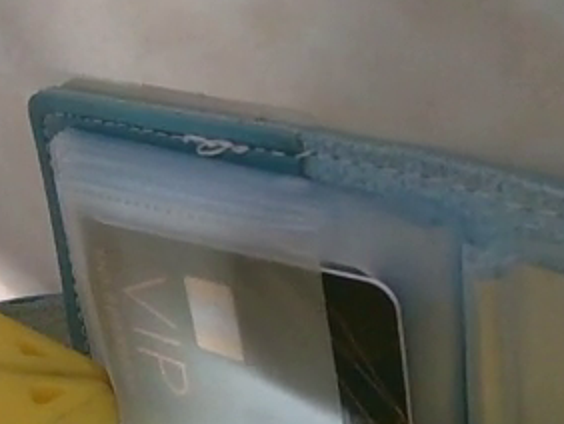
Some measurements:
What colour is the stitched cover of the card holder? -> The stitched cover is blue.
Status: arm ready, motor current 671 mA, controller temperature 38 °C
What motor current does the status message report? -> The status message reports a motor current of 671 mA.
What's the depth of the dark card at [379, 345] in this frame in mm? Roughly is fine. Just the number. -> 90
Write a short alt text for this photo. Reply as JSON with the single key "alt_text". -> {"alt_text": "An open blue card holder with clear plastic sleeves, one holding a dark card marked VIP"}
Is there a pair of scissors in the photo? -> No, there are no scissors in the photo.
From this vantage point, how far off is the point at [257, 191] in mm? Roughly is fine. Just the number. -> 96
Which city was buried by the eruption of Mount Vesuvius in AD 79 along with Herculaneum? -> Pompeii was buried along with Herculaneum.
